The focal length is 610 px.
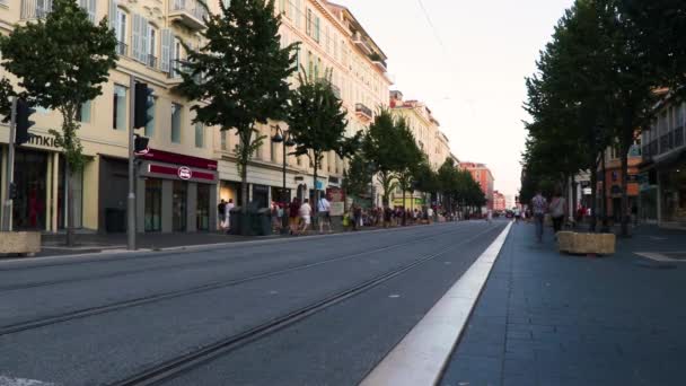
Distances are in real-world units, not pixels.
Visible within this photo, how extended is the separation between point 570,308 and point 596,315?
0.39 meters

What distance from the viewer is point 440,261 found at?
1191cm

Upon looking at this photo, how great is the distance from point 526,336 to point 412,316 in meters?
1.29

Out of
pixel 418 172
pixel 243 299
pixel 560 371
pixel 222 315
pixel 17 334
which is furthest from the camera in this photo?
pixel 418 172

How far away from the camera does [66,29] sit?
15406mm

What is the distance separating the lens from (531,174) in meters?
50.2

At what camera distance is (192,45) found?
3048 cm

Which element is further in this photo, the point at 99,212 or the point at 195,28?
the point at 195,28

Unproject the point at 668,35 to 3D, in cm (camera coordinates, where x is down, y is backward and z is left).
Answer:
(-307, -1189, -635)

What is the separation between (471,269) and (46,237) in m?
15.0

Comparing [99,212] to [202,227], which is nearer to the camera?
[99,212]

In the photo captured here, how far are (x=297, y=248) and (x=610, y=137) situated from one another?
1622cm

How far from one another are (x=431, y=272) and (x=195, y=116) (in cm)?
2017

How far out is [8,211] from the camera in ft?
45.9

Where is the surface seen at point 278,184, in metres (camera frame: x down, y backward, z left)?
(-0.56, -40.25, 4.28)

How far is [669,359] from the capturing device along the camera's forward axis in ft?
12.7

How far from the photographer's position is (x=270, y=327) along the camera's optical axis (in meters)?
5.00

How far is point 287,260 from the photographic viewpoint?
476 inches

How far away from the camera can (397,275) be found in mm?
9180

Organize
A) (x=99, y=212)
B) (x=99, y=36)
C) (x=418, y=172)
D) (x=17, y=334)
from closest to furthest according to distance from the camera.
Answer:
(x=17, y=334)
(x=99, y=36)
(x=99, y=212)
(x=418, y=172)

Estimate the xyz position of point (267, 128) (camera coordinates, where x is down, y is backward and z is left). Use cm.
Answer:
(-419, -3934, 484)

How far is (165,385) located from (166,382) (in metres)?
0.07
